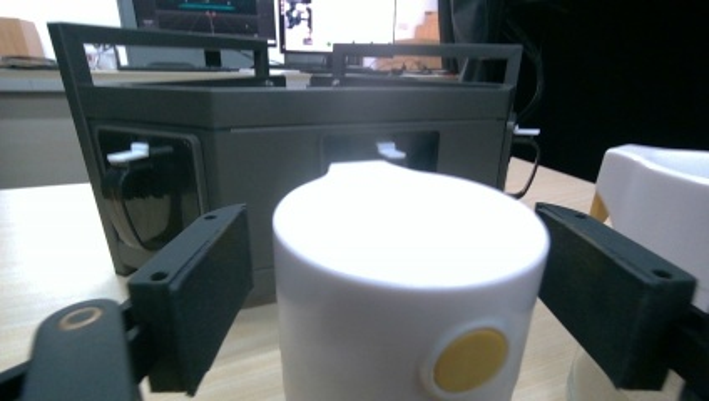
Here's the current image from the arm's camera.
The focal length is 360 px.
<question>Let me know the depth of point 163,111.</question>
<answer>Depth: 21.0 cm.</answer>
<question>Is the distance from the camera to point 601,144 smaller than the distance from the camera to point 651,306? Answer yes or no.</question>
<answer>No</answer>
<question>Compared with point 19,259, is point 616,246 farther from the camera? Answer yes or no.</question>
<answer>No</answer>
